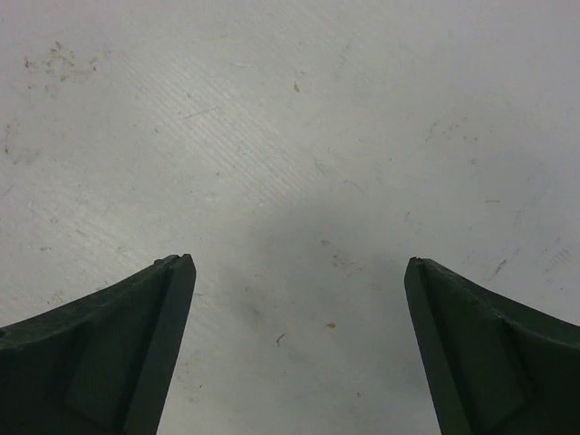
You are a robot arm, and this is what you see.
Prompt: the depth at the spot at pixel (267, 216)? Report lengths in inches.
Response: around 8.5 inches

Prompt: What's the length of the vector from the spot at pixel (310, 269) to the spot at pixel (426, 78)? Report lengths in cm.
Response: around 12.5 centimeters

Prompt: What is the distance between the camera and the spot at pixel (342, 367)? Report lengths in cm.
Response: around 21.9 centimeters

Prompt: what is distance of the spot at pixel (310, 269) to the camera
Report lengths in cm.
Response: around 21.7 centimeters

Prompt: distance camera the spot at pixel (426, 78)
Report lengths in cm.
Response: around 21.6 centimeters

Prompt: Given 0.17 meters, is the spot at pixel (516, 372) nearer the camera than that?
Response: yes

